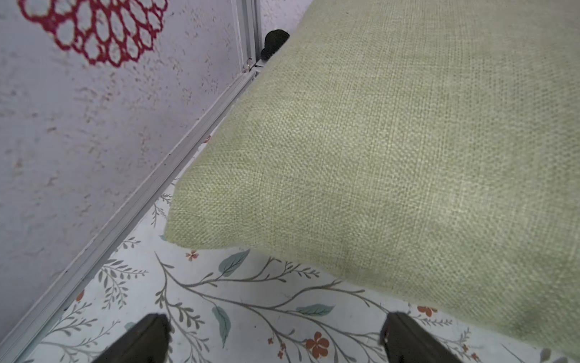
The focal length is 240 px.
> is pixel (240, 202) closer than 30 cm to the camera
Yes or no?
Yes.
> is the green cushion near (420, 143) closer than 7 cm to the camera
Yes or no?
No.
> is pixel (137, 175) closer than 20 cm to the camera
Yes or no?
No.
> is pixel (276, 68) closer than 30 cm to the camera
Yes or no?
Yes.
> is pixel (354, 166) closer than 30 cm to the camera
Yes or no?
Yes.
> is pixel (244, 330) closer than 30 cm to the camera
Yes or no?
Yes.
